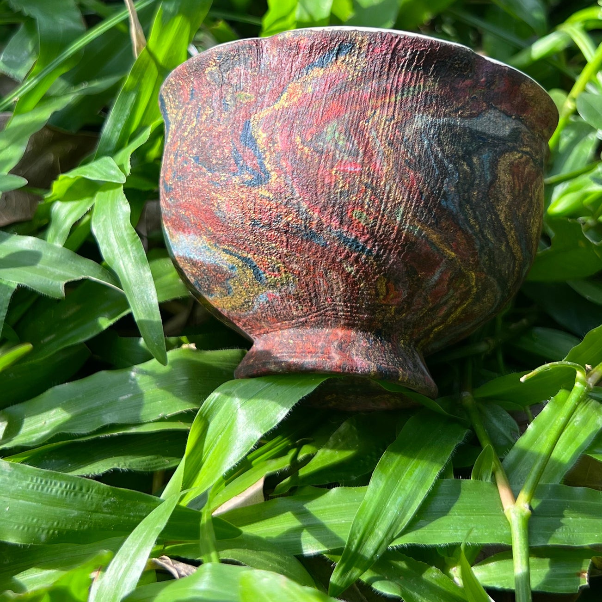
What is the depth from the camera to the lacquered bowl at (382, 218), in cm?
19.0
